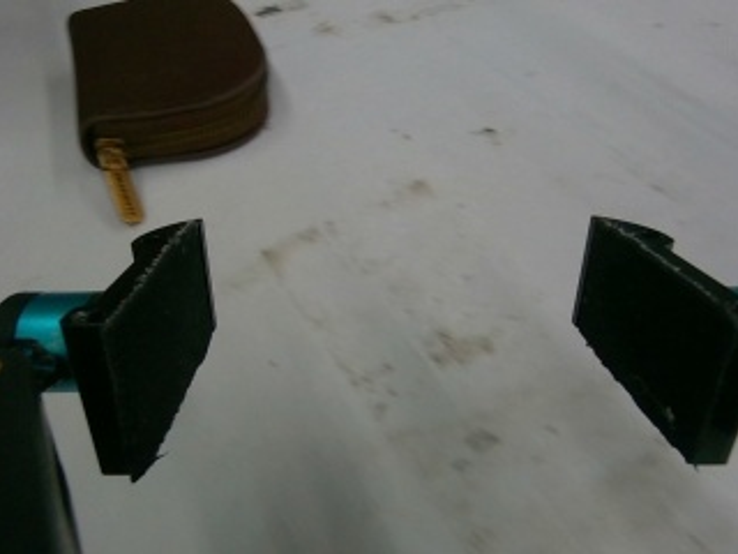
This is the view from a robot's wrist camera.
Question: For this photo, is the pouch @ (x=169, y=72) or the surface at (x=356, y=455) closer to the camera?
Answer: The surface at (x=356, y=455).

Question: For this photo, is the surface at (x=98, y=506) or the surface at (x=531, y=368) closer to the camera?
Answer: The surface at (x=98, y=506).

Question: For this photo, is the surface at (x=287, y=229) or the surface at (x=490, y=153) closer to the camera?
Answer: The surface at (x=287, y=229).

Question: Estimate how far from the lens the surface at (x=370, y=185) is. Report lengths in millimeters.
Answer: 210 millimetres.

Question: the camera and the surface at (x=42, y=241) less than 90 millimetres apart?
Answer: No.

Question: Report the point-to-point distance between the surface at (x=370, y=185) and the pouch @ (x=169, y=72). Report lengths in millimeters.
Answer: 100 millimetres.

